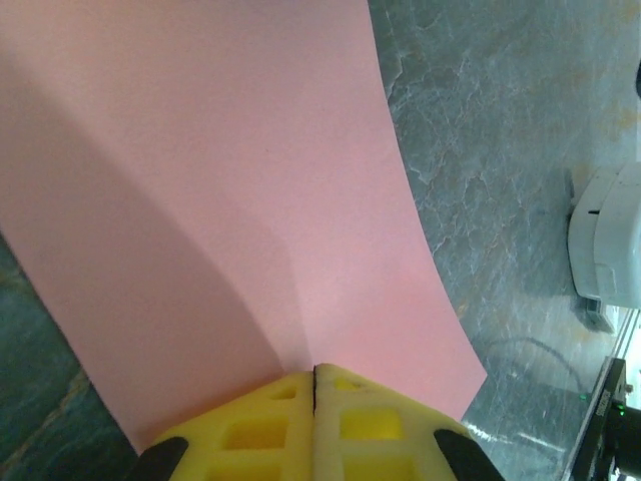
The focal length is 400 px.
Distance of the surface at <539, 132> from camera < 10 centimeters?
No
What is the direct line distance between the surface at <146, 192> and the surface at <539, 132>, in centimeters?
About 22.5 centimeters, straight-line.
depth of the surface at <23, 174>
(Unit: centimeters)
Around 5.6 centimeters.
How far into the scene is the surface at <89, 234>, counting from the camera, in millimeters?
Somewhere near 62 millimeters.
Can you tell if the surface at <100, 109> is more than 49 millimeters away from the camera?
Yes
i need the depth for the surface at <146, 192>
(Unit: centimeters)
The depth is 6.8 centimeters.
